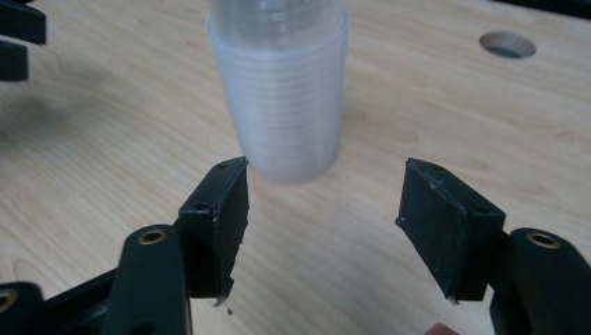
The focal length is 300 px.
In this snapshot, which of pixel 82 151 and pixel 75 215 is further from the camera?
pixel 82 151

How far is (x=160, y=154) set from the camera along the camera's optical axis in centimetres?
22.8

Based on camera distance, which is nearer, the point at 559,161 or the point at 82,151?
the point at 559,161

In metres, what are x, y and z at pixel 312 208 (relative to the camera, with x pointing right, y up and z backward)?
(0.011, -0.026, -0.193)

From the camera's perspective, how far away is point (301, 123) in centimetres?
17.1

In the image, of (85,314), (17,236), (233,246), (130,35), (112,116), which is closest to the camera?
(85,314)

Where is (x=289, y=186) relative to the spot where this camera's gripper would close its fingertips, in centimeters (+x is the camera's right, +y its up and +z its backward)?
(-1.3, -0.6, -9.2)

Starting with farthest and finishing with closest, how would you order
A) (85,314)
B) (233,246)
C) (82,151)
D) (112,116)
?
(112,116), (82,151), (233,246), (85,314)

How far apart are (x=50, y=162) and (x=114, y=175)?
0.187 feet

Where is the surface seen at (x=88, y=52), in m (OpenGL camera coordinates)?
(-0.223, 0.124, -0.324)

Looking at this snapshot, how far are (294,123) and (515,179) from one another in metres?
0.153

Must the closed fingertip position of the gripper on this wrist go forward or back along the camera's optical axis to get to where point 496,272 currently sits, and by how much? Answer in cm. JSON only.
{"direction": "back", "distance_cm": 4.2}

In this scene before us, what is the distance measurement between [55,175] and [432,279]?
0.263 meters

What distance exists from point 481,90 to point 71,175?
0.332 m

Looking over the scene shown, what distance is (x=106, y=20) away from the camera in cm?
36.8

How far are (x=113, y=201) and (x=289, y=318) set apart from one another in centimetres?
14.0

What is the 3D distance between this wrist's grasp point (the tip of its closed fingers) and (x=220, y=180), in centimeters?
4.0

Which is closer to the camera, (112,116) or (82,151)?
(82,151)

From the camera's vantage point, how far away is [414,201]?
9.3cm

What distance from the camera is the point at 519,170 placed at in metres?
0.203

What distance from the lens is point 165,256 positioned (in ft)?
0.202

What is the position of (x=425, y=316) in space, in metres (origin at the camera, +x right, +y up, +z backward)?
(0.066, -0.075, -0.152)

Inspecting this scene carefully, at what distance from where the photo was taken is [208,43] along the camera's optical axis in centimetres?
32.3

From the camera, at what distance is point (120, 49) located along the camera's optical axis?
0.324 meters

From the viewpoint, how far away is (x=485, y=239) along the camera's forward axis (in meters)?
0.070

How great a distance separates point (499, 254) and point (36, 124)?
33.0 centimetres

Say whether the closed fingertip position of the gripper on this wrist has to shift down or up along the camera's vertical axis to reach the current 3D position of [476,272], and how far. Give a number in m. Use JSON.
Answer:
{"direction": "down", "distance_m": 0.019}
